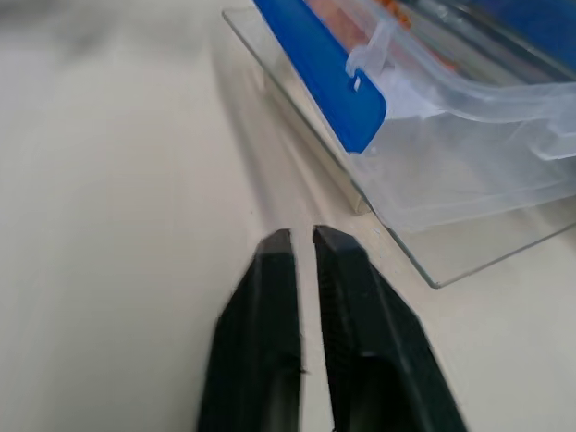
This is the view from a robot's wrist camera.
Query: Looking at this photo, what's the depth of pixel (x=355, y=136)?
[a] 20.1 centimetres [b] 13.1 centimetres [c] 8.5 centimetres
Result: b
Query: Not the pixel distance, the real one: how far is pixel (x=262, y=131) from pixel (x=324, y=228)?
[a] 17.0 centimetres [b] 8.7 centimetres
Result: a
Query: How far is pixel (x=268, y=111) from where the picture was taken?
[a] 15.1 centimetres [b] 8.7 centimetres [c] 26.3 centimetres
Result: c
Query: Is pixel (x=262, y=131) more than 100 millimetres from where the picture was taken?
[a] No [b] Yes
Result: b
